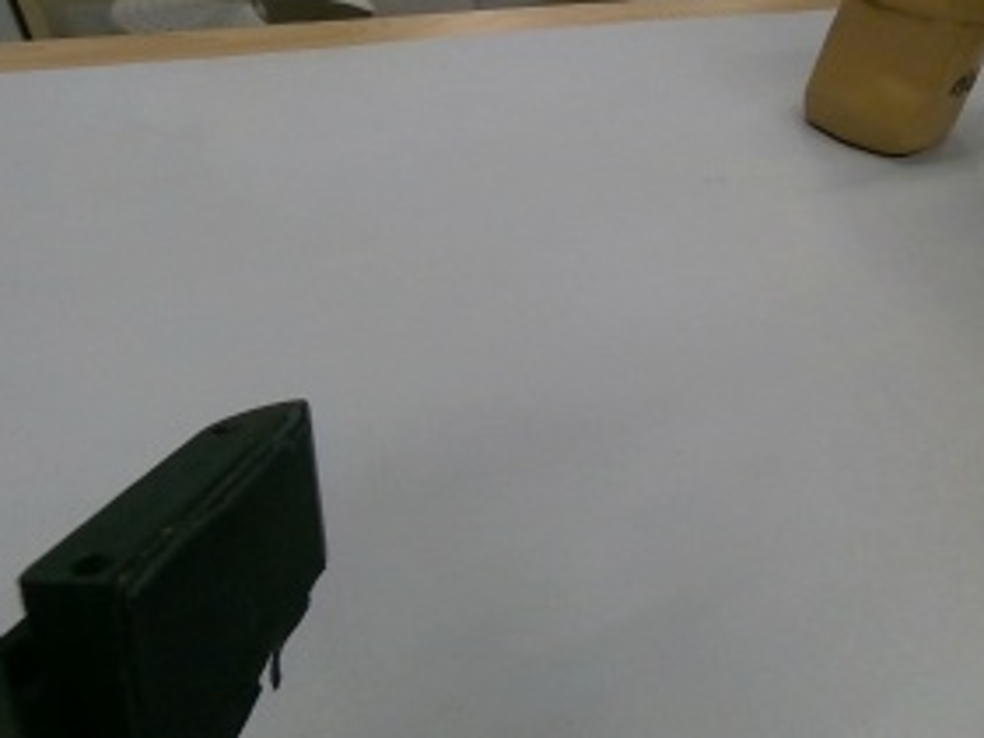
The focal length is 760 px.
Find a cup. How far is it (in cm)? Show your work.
Position in the image: (905, 61)
Opposite edges: (834, 18), (979, 72)
Apparent size = sqrt((979 - 834)^2 + (72 - 18)^2) = 155 px
Physical size ≈ 6.7 cm
Distance = focal length * physical size / apparent size = 760 * 6.7 / 155 = 32.9 cm
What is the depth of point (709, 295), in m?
0.255
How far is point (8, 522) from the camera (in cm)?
16.9
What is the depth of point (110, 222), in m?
0.253
